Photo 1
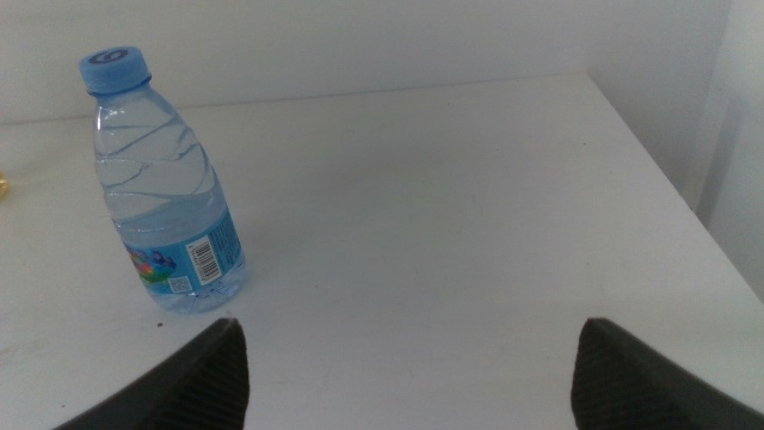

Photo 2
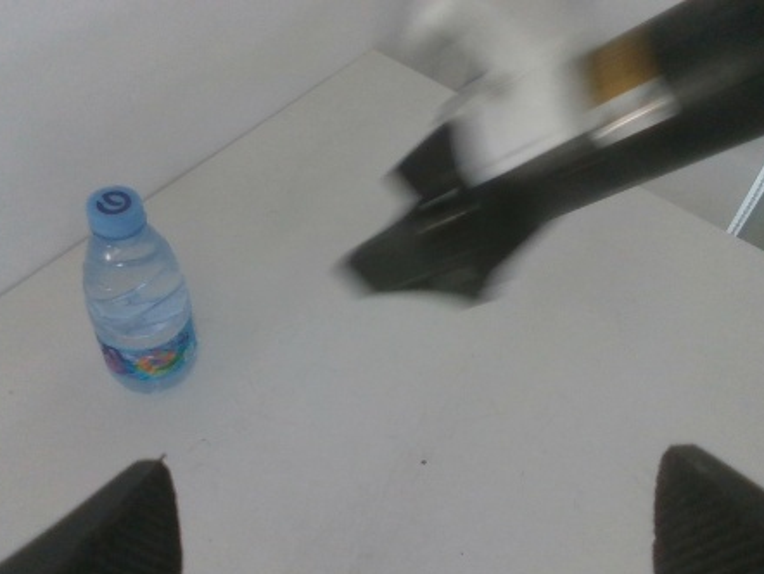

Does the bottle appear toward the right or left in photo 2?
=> left
